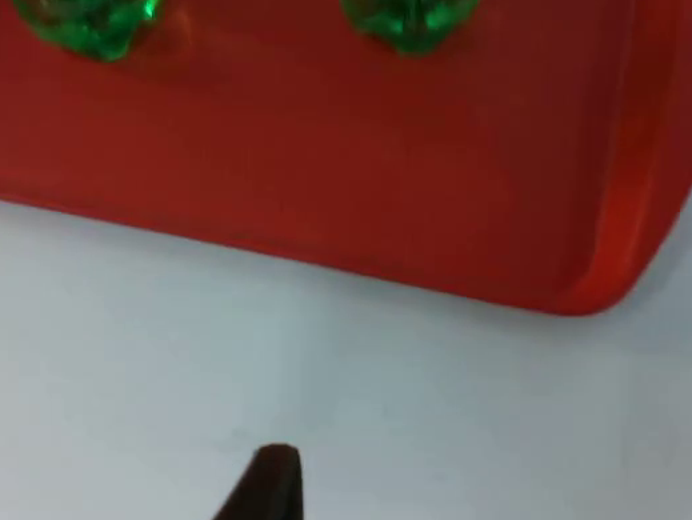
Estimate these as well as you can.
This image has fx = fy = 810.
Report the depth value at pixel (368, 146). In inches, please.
~13.5 in
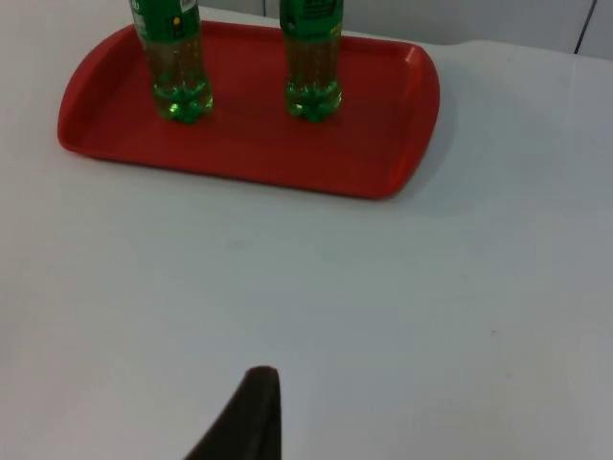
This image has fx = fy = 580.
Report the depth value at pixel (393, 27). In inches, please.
~29.5 in
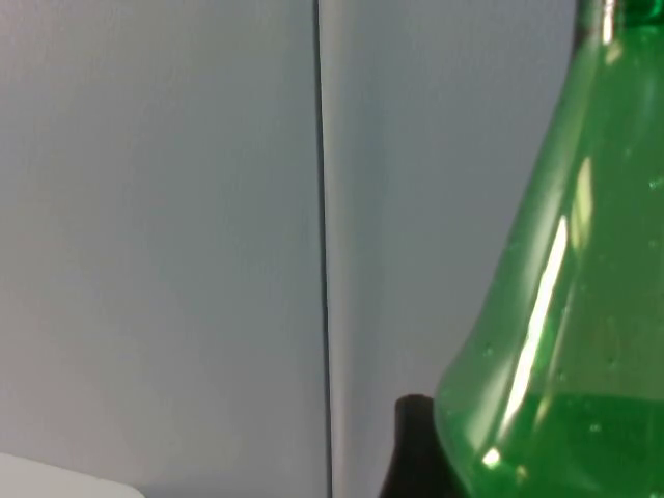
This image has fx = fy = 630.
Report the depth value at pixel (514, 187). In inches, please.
~10.7 in
